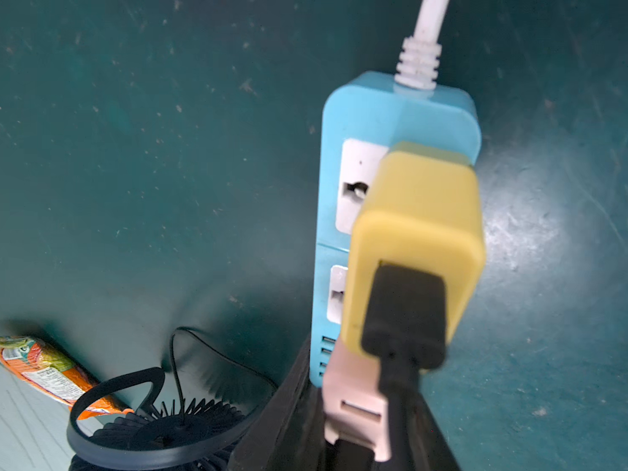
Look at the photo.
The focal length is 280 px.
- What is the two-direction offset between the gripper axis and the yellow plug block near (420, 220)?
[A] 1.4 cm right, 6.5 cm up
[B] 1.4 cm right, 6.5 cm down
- [A]
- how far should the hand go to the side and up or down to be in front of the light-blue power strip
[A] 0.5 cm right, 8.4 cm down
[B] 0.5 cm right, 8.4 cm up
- [B]
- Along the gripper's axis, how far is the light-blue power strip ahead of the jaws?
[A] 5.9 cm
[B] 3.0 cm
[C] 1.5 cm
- [B]
